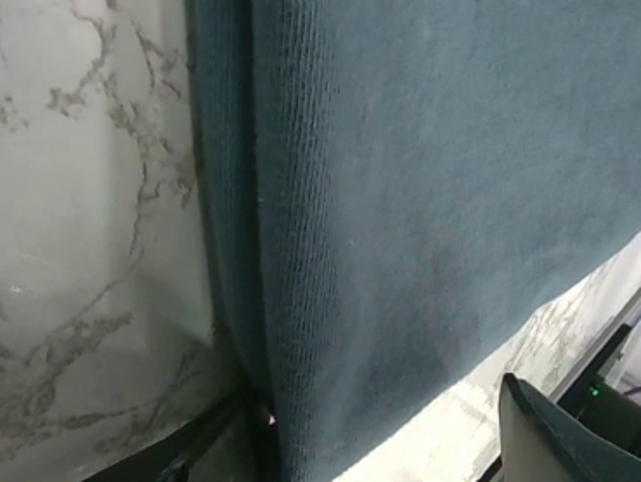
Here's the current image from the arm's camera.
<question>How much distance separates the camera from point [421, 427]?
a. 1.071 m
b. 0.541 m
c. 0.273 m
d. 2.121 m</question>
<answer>c</answer>
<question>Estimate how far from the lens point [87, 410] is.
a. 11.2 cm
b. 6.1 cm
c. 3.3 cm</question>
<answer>a</answer>
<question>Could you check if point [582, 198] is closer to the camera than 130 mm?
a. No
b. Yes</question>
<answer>a</answer>
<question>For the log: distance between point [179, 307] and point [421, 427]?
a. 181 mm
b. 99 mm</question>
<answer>a</answer>
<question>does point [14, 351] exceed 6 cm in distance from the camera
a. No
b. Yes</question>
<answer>b</answer>
